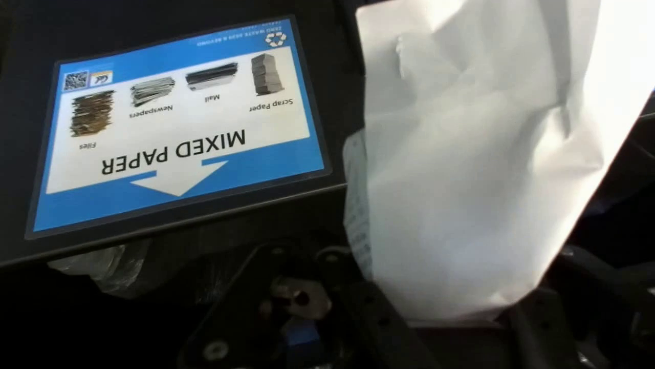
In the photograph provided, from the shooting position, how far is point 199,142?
378 millimetres

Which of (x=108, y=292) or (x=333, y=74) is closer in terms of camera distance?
(x=333, y=74)

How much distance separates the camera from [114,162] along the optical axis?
1.240 ft

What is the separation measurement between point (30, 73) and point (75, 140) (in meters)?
0.14

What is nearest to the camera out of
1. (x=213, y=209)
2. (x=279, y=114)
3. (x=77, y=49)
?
(x=213, y=209)

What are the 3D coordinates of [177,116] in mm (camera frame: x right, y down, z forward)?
(-161, -74, 397)

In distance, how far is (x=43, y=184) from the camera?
37.5 centimetres

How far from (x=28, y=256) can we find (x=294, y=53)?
1.079 feet

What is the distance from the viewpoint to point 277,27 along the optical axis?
1.481 feet

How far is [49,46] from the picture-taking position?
47.2cm

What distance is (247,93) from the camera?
15.89 inches

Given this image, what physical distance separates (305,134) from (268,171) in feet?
0.17

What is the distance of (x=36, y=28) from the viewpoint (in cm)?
49.2

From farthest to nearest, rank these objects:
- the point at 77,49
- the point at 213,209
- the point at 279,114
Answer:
the point at 77,49, the point at 279,114, the point at 213,209

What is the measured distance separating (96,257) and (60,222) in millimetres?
118

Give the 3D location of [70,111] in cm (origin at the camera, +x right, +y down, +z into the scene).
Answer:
(-28.7, -8.2, 41.6)

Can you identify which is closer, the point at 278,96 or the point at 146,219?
the point at 146,219

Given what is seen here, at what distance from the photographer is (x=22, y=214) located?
14.23 inches

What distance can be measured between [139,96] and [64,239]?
0.551ft

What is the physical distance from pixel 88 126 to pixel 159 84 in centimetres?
8.6

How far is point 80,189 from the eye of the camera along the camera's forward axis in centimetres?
36.8

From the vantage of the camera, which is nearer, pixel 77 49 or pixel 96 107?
pixel 96 107

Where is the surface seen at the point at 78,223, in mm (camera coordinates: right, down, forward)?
(-235, 35, 351)
